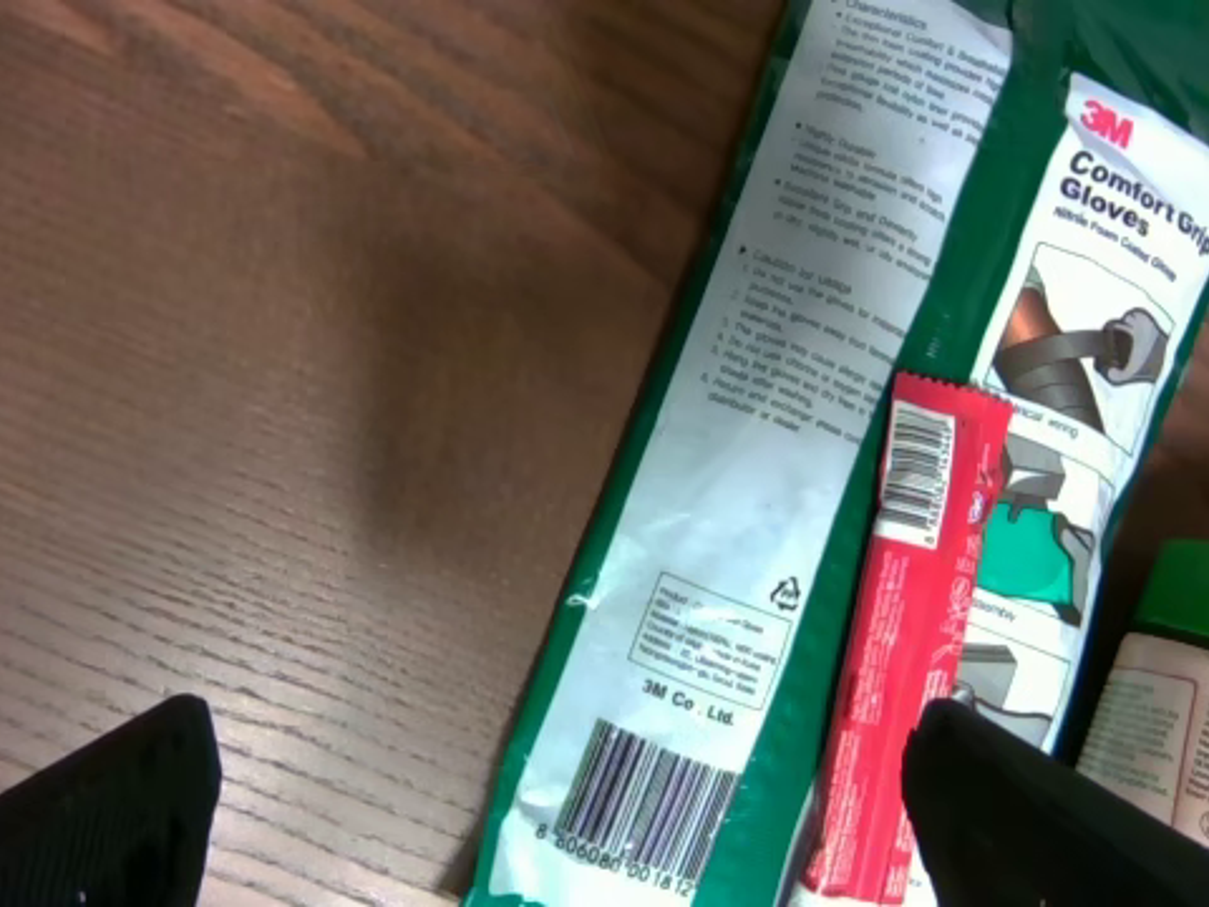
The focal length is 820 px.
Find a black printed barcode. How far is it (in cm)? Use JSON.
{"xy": [646, 802], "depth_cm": 19.1}
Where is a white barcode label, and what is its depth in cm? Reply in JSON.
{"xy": [920, 437], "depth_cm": 19.4}
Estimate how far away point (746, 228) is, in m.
0.20
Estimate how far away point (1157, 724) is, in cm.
18.4
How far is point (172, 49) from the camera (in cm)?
18.7
